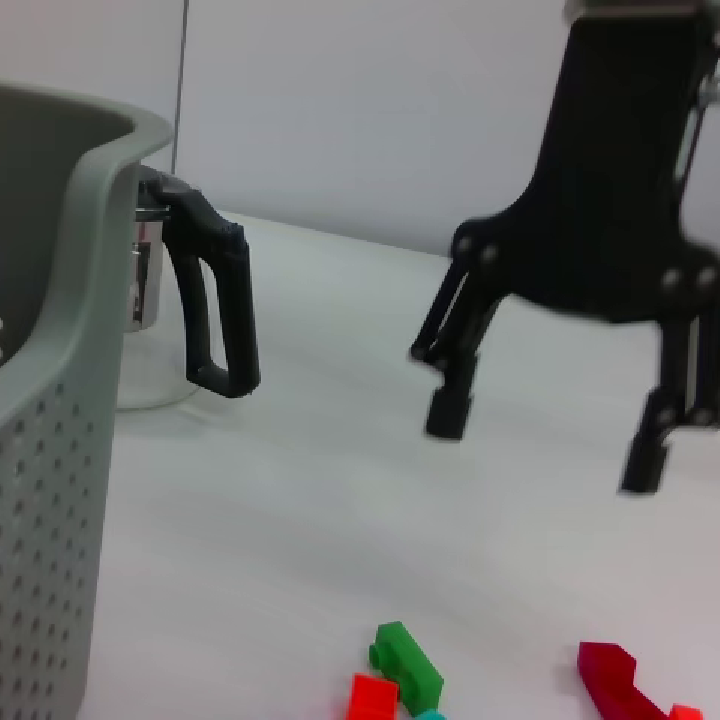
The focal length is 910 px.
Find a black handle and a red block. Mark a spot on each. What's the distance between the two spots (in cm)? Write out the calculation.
Black handle: at (195, 236), depth ≈ 45.1 cm
Red block: at (372, 696), depth ≈ 31.0 cm
Gap across the image ≈ 18.7 cm
Depth gap = 45.1 - 31.0 = 14.1 cm
Distance = √(gap across the image² + depth gap²) = √(18.7² + 14.1²) = 23.4 cm
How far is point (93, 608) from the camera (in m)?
0.281
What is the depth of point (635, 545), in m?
0.433
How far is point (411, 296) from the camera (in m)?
0.708
